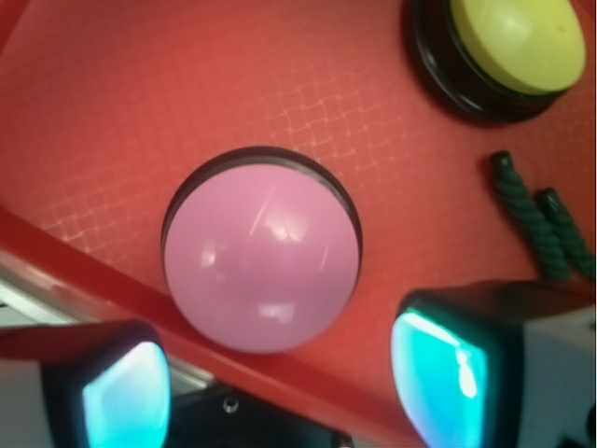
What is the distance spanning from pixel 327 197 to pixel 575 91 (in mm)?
153

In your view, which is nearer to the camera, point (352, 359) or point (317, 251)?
point (317, 251)

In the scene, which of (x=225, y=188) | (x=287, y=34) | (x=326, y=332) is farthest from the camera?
(x=326, y=332)

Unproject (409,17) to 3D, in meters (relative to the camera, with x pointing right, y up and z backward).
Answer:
(0.056, 0.094, -0.130)

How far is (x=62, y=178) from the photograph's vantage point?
0.438ft

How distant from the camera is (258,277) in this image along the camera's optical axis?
110mm

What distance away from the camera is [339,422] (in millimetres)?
145

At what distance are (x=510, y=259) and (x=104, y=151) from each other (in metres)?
0.203

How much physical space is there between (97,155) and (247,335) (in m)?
0.102

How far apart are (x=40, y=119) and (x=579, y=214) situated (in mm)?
273

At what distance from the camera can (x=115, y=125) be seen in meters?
0.132

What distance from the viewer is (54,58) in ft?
0.413

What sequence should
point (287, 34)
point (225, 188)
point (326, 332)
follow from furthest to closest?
point (326, 332) > point (287, 34) > point (225, 188)

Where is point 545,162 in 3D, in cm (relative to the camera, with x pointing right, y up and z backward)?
(13.3, 3.3, -14.5)

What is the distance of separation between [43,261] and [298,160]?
0.119 metres

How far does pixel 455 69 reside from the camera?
0.120 metres

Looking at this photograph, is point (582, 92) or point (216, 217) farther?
point (582, 92)

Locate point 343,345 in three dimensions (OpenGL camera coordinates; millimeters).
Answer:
(30, -59, -152)

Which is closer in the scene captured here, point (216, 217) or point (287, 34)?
point (216, 217)

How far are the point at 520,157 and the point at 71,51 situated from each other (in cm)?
21.6

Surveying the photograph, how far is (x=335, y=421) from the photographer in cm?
14.4

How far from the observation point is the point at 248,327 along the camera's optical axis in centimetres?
11.3

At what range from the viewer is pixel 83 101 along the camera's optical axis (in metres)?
0.129
